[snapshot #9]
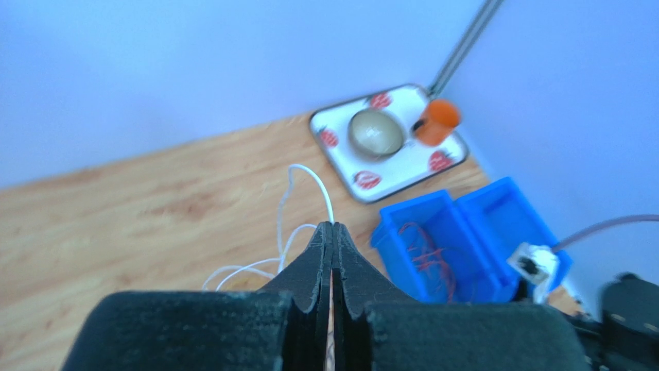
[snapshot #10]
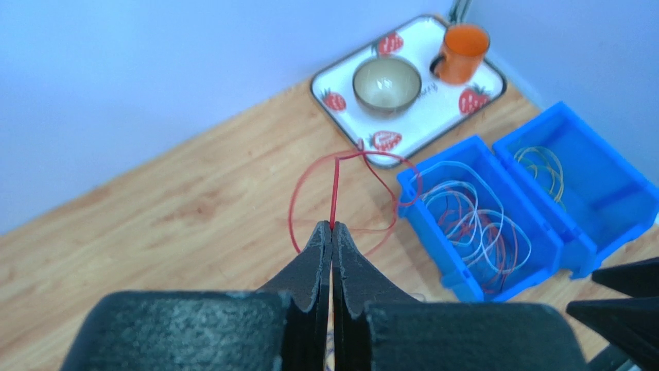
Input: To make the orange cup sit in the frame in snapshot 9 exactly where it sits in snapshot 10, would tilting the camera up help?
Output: No.
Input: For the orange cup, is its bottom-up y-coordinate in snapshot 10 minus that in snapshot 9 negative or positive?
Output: Positive.
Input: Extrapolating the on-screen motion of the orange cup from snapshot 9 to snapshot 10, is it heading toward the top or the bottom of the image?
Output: The top.
